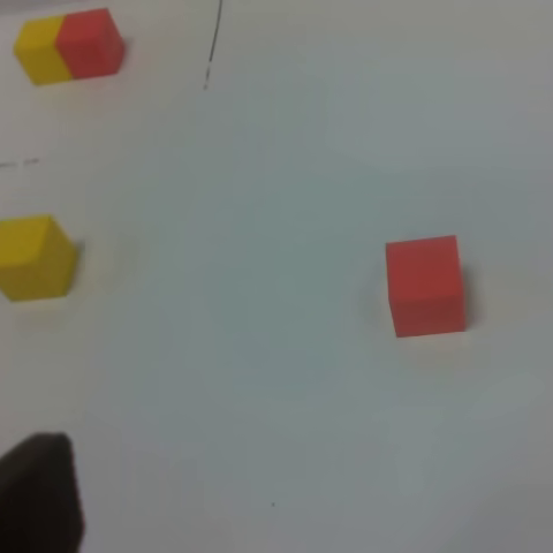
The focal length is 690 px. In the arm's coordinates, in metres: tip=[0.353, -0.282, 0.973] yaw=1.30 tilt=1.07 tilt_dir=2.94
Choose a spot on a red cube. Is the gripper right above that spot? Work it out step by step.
Red cube: pixel (424, 285)
Spot straight below the gripper: below the image
Error right in the image ≈ 0.035 m
Error up in the image ≈ 0.160 m
Image right, in the arm's axes = (cos(yaw), sin(yaw)) = (cos(1.30), sin(1.30)) = (0.267, 0.964)
Image up, in the arm's axes = (-sin(yaw), cos(yaw)) = (-0.964, 0.267)
Move = error right * image right + error up * image up = 0.035 * (0.267, 0.964) + 0.160 * (-0.964, 0.267) = (-0.145, 0.076) m
New position = tip + move = (0.353, -0.282) + (-0.145, 0.076) = (0.208, -0.206) m
Length of the move = sqrt((-0.145)^2 + 0.076^2) = 0.164 m
Lined up (within 0.02 m)? 0.164 >= 0.02, so no
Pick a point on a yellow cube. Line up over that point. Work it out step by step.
Yellow cube: pixel (31, 259)
Spot straight below the gripper: below the image
Error right in the image ≈ -0.180 m
Error up in the image ≈ 0.206 m
Image right, in the arm's axes = (cos(yaw), sin(yaw)) = (cos(1.30), sin(1.30)) = (0.267, 0.964)
Image up, in the arm's axes = (-sin(yaw), cos(yaw)) = (-0.964, 0.267)
Move = error right * image right + error up * image up = -0.180 * (0.267, 0.964) + 0.206 * (-0.964, 0.267) = (-0.247, -0.119) m
New position = tip + move = (0.353, -0.282) + (-0.247, -0.119) = (0.106, -0.401) m
Length of the move = sqrt((-0.247)^2 + (-0.119)^2) = 0.274 m
Lined up before the move (within 0.02 m)? 0.274 >= 0.02, so no
